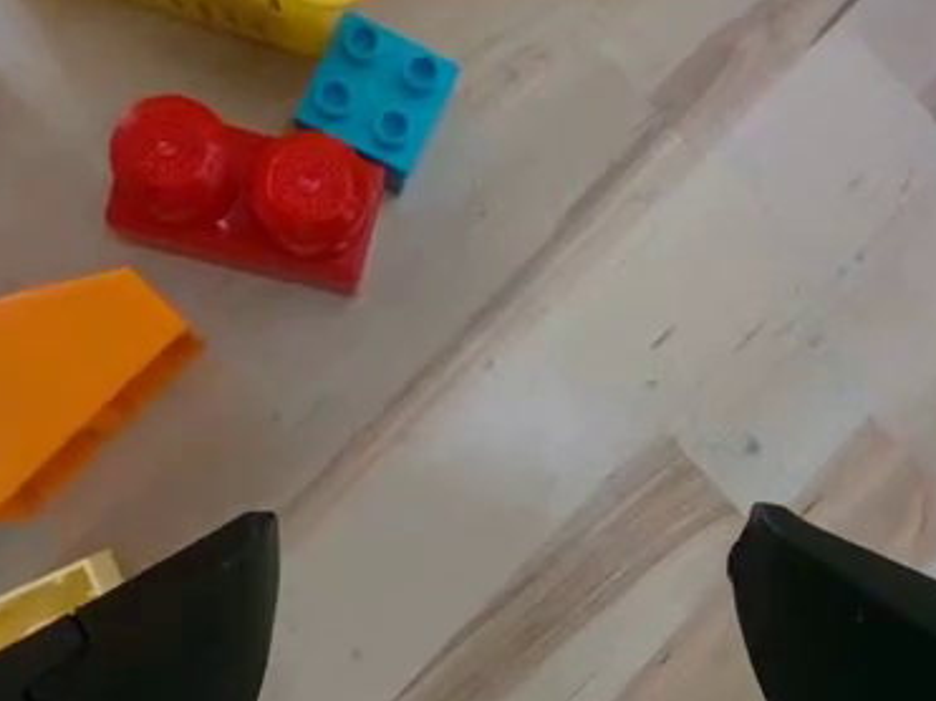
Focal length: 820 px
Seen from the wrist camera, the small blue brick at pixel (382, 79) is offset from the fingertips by 23 millimeters left.
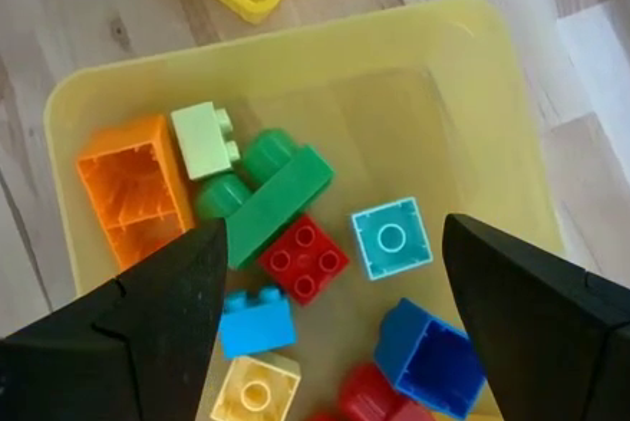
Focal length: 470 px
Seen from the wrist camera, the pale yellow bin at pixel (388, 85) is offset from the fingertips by 36 millimeters right.
